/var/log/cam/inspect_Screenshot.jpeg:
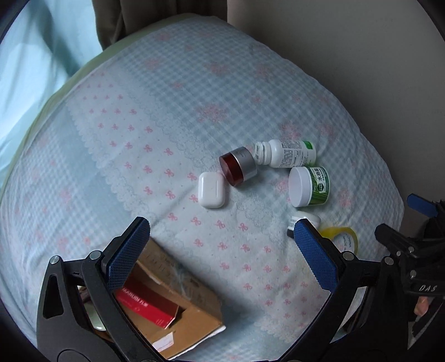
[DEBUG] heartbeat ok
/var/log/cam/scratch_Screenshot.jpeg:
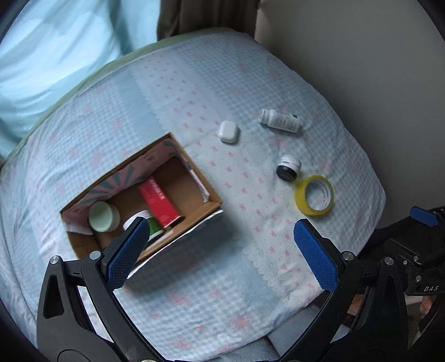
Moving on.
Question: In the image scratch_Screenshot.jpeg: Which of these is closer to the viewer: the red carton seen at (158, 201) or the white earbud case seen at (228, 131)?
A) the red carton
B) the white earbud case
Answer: A)

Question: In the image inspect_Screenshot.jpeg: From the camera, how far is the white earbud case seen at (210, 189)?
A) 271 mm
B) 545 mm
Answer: A)

